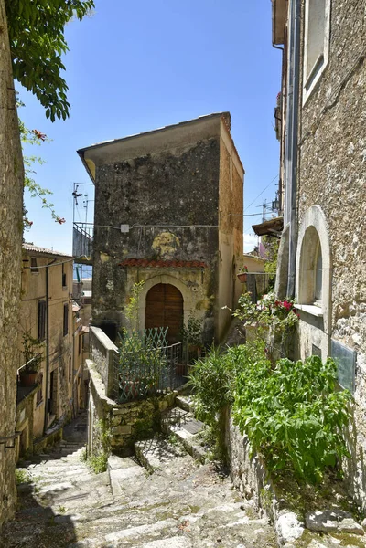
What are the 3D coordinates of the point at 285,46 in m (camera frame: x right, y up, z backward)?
(3.24, 7.24, -11.68)

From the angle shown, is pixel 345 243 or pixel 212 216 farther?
pixel 212 216

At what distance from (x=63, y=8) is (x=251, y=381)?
5124 mm

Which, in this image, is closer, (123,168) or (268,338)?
(268,338)

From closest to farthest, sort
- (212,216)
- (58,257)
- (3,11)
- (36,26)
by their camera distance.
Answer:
1. (3,11)
2. (36,26)
3. (212,216)
4. (58,257)

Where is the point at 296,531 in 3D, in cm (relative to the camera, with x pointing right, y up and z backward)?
(84, -191, -273)

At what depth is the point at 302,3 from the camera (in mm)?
5980

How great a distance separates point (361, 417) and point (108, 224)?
8924mm

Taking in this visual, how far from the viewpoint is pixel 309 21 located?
18.2 feet

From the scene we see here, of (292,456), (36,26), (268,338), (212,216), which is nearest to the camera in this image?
(292,456)

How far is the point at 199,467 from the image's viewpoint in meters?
5.61

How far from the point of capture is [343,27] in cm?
386

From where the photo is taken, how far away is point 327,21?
4.41 meters

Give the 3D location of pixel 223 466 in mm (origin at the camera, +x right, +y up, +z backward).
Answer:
(591, -2797, -5348)

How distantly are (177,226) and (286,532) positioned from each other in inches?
335

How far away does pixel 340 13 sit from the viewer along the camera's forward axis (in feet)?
13.0

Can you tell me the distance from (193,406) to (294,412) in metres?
3.09

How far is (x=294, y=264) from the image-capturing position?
6.02 metres

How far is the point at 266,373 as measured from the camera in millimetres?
4387

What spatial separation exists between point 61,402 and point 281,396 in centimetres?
1376

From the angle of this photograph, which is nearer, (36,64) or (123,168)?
(36,64)

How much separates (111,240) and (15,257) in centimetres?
620

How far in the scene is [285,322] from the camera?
5715 mm
